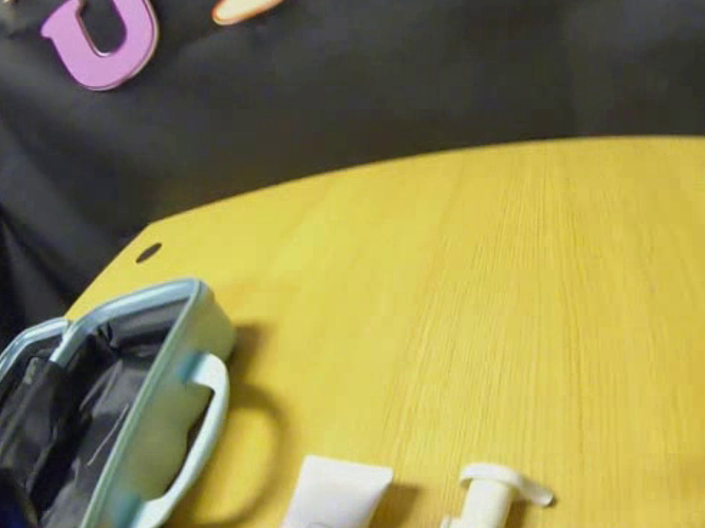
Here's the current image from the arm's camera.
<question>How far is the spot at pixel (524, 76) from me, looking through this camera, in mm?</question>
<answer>About 545 mm.</answer>
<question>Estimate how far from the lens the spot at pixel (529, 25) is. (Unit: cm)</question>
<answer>About 49.7 cm.</answer>
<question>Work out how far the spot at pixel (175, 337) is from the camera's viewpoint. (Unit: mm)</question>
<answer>About 323 mm.</answer>
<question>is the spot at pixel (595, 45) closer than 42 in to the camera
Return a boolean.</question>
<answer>True</answer>
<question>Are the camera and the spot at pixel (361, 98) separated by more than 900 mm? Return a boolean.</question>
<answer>False</answer>
